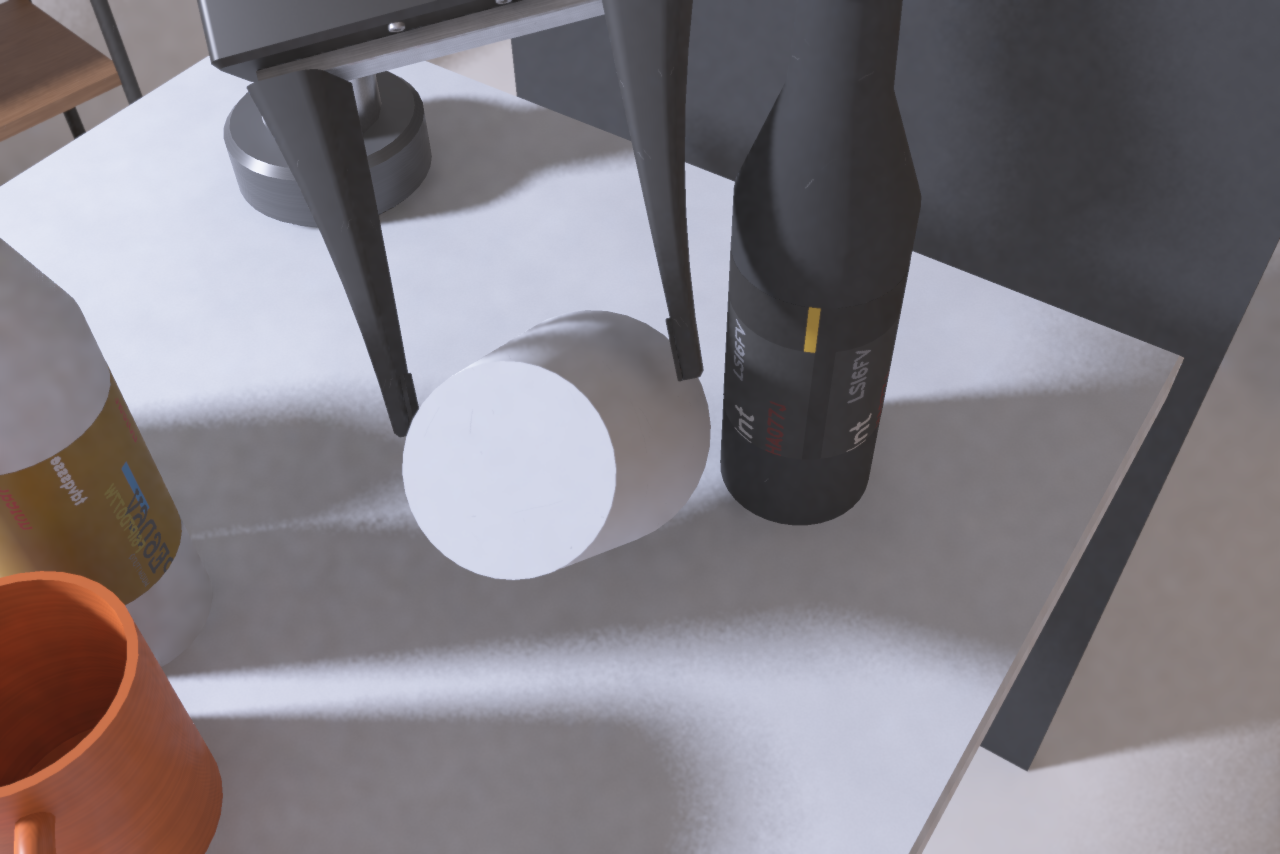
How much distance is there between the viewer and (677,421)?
402mm

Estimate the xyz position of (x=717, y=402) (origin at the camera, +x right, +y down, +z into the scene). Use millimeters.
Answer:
(33, -10, 530)

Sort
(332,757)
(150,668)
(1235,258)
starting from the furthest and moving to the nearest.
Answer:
(1235,258)
(332,757)
(150,668)

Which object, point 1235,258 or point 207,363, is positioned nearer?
point 207,363

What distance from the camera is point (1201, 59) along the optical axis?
0.673 meters

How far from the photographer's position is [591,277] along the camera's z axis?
22.98 inches

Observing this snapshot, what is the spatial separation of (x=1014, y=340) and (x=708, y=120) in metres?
0.415

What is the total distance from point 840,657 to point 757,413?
0.302ft

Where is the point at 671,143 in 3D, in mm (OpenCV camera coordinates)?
(9, -84, 370)

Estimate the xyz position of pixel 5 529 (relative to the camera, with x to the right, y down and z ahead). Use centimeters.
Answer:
(-19.1, 3.1, 37.8)

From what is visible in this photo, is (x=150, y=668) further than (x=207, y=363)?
No

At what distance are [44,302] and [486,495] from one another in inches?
5.38

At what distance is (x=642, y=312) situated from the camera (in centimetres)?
56.8

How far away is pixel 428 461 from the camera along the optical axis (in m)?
0.345

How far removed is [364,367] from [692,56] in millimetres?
432

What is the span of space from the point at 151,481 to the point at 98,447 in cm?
3.6

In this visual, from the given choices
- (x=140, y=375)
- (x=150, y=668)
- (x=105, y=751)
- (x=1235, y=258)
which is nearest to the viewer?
(x=105, y=751)

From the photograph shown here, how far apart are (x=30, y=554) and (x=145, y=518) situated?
36mm

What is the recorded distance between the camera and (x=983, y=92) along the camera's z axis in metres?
0.762

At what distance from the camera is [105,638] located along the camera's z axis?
389mm

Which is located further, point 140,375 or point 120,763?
point 140,375

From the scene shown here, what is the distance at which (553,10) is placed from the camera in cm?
37.5

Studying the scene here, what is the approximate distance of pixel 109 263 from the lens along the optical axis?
0.596m
